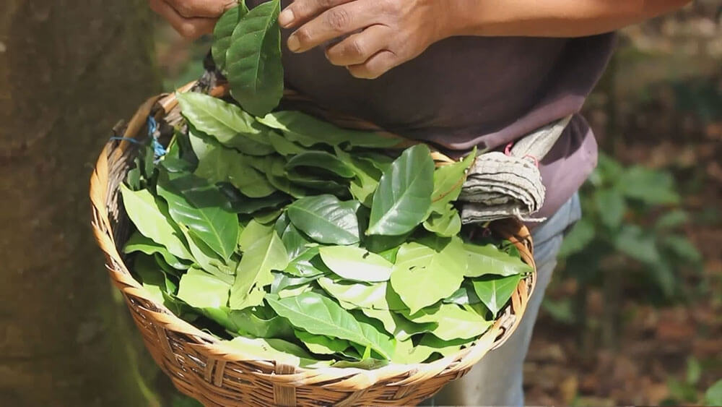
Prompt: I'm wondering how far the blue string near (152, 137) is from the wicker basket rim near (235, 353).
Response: 0.36 m.

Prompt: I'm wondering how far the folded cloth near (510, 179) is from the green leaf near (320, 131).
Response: 0.25 m.

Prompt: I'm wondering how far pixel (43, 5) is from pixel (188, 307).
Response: 0.41 m.

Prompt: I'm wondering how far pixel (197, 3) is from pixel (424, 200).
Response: 0.33 m.

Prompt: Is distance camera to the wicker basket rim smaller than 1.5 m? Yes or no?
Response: Yes.

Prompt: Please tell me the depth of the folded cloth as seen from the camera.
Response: 1.27 m.

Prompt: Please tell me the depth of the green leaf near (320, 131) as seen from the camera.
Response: 1.37 m.

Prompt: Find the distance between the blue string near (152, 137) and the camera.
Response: 1.36 m.

